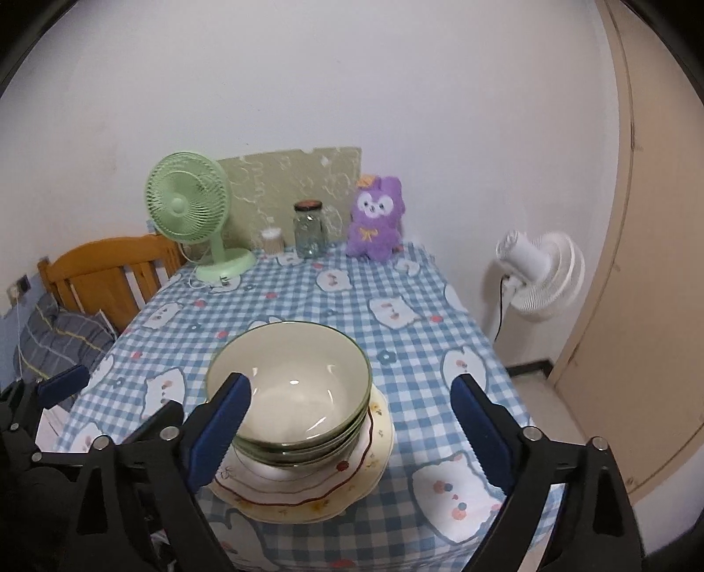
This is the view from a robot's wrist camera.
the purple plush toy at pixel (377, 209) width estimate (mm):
122
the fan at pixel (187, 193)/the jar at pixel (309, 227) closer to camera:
fan
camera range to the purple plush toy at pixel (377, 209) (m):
0.628
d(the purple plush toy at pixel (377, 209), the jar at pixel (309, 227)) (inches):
6.7
